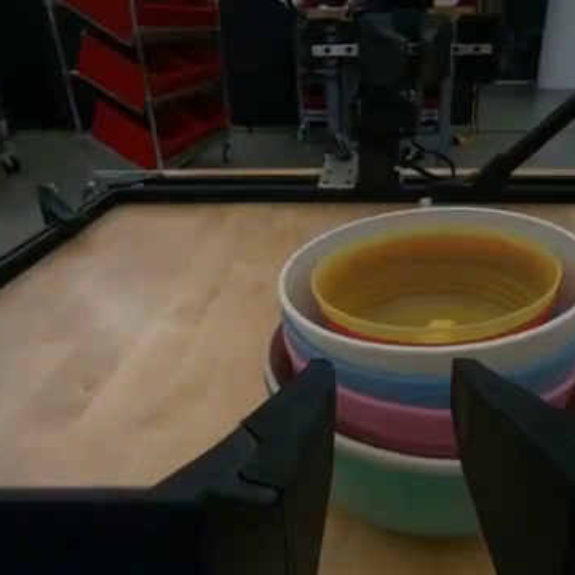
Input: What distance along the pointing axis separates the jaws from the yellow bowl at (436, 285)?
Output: ~19.2 cm
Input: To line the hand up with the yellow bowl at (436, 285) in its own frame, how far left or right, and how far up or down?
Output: 3.9 cm to the right, 4.4 cm down
